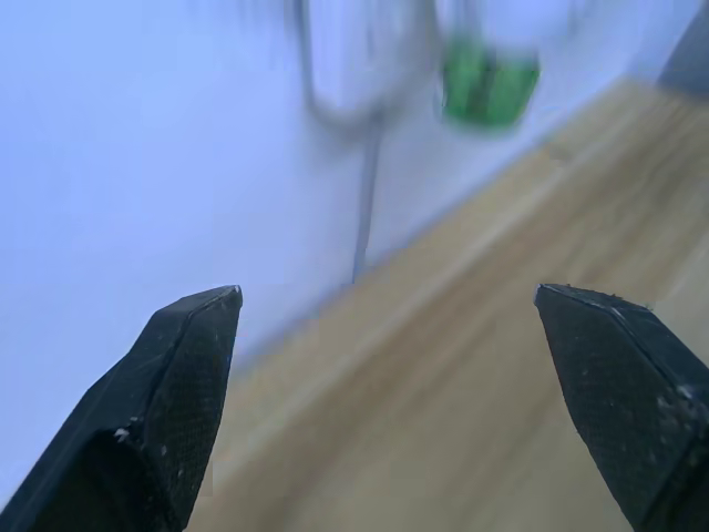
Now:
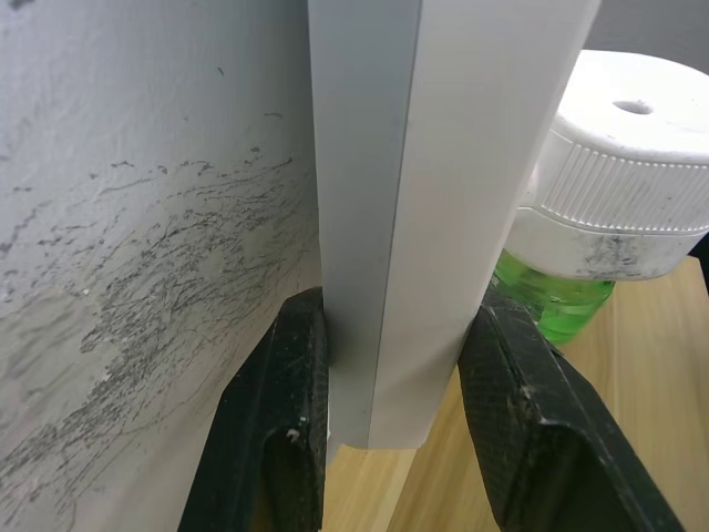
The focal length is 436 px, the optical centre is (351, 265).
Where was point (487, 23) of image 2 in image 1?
out of view
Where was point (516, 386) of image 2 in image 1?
on the gripper
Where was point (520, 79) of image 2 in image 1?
out of view
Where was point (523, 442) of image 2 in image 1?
on the gripper
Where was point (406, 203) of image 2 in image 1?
out of view
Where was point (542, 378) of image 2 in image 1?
on the gripper
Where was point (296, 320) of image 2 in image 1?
on the gripper
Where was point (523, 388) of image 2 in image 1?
on the gripper
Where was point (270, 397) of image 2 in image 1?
on the gripper
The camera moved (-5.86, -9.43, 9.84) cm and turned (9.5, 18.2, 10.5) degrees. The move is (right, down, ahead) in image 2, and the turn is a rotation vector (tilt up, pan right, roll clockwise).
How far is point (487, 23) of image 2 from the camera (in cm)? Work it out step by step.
In image 1: out of view, so can't triangulate
Depth by eye ≈ 4.8 cm
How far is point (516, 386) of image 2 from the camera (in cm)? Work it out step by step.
In image 1: it moves with the camera, so can't triangulate
Depth by eye ≈ 6.2 cm
